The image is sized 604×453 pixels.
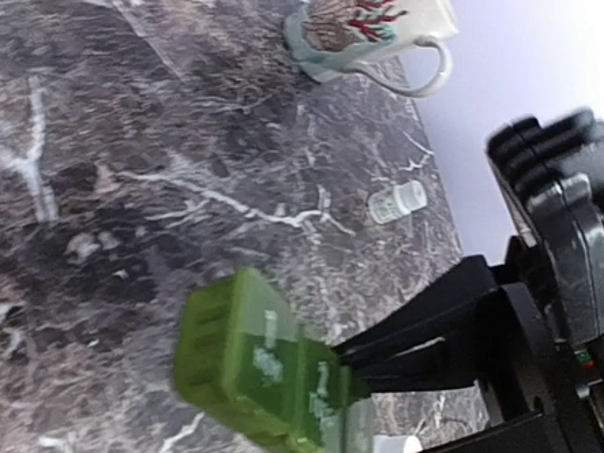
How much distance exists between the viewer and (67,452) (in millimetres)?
152

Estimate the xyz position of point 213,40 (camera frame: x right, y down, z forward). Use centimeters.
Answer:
(-6.2, -13.1, 30.8)

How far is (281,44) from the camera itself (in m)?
0.393

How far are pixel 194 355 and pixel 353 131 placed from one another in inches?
15.29

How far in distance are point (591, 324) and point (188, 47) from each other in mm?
276

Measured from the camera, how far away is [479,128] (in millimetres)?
747

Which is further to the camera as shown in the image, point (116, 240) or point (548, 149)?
point (116, 240)

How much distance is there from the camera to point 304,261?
32.7 cm

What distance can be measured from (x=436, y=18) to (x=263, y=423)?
33.9cm

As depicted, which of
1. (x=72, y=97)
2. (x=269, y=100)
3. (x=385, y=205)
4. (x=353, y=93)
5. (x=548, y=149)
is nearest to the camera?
(x=548, y=149)

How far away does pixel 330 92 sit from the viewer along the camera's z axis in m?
0.448

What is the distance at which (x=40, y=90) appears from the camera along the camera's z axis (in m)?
0.186

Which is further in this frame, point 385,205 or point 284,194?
point 385,205

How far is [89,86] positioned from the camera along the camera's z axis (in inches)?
8.30

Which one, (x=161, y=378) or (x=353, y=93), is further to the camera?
(x=353, y=93)

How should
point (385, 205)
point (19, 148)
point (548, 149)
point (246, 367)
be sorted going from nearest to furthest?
point (548, 149) → point (246, 367) → point (19, 148) → point (385, 205)

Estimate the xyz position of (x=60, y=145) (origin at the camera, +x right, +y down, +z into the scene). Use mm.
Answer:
(-108, -37, 190)

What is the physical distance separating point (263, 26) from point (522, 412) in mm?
349

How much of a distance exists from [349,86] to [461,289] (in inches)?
15.00

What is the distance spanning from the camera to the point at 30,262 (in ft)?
0.539

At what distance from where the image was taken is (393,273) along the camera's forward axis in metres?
0.450

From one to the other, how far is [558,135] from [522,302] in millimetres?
80

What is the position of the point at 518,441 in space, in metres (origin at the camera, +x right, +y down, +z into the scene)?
(0.062, 0.061, 0.114)
